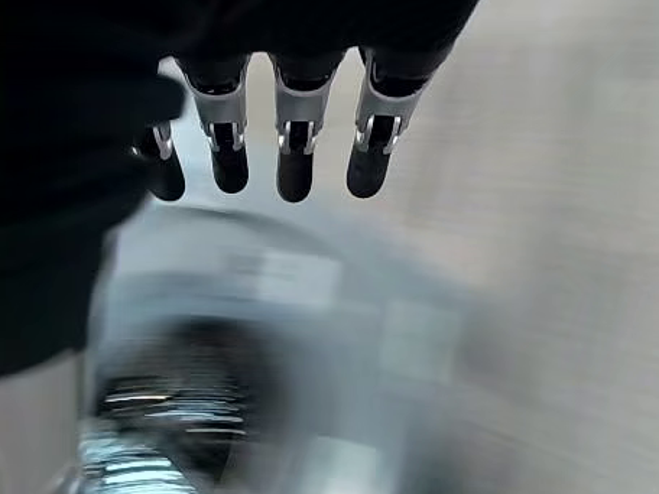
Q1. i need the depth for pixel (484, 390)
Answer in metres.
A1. 0.590

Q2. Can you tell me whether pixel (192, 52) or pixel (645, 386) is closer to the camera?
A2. pixel (192, 52)

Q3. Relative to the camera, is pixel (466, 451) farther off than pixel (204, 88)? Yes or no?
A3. yes

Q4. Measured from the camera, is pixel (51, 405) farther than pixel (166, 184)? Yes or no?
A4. no

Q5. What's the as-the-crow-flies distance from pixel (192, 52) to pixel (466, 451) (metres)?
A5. 0.610

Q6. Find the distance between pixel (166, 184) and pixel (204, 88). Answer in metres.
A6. 0.038

